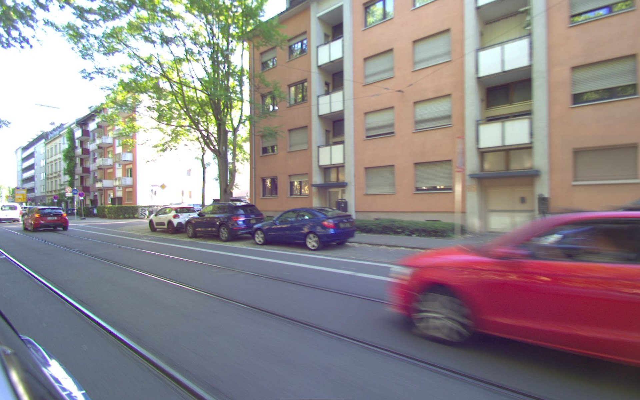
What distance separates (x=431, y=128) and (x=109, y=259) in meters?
13.5

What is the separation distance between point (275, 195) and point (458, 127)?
12707 mm

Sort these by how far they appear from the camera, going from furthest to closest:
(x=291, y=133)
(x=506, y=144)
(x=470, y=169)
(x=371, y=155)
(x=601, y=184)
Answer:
(x=291, y=133)
(x=371, y=155)
(x=470, y=169)
(x=506, y=144)
(x=601, y=184)

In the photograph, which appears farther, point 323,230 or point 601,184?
point 601,184

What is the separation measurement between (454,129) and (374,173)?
4474 millimetres

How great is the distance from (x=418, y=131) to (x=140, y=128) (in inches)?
767

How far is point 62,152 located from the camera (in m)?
61.0

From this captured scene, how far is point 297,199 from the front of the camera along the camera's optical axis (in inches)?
825

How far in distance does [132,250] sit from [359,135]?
39.2 ft

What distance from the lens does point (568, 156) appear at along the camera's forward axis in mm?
11982

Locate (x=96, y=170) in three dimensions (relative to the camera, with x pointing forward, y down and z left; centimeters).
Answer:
(4533, -377, 2982)

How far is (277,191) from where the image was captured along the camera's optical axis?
878 inches

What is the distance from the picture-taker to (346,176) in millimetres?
18207

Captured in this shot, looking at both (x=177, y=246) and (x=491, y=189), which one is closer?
(x=177, y=246)

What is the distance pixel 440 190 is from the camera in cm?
1523

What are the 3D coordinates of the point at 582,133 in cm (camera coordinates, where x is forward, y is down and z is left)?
(1173, -225, -943)

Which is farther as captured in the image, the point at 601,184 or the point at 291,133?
the point at 291,133

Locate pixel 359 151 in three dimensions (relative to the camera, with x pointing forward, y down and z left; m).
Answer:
(17.89, -2.50, -2.40)

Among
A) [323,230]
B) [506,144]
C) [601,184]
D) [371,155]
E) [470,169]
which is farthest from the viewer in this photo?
[371,155]

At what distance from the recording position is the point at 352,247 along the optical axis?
1170cm

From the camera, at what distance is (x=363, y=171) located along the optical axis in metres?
17.8

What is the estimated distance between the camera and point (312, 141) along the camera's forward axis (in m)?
19.8

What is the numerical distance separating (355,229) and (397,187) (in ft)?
19.8
